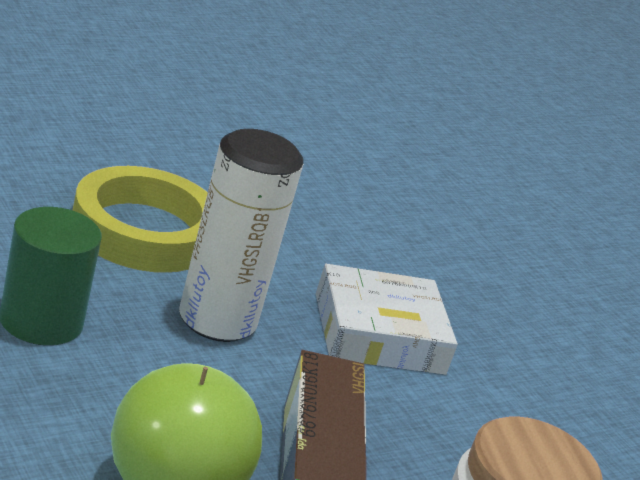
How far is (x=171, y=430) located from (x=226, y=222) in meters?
0.179

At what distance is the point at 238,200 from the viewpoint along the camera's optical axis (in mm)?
807

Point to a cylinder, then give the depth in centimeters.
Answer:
[49, 275], 78.5 centimeters

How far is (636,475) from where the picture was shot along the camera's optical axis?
33.68 inches

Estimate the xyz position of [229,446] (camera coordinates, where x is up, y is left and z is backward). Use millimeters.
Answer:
(-106, 47, -682)

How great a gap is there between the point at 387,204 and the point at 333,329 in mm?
233

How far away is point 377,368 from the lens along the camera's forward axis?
884 millimetres

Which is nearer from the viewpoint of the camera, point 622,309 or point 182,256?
point 182,256

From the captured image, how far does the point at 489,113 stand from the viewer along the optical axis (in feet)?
4.306

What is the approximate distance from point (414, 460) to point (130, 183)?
312 millimetres

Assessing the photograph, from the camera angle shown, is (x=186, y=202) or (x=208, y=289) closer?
(x=208, y=289)

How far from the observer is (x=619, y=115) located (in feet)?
4.593

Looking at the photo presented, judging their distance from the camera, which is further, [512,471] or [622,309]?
[622,309]

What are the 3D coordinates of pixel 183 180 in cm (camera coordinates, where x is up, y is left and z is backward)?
(4.4, 10.1, -98.5)

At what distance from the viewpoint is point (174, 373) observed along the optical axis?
0.701 metres

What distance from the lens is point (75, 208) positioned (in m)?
0.927

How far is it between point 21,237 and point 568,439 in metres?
0.342

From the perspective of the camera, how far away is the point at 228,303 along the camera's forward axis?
2.768 feet
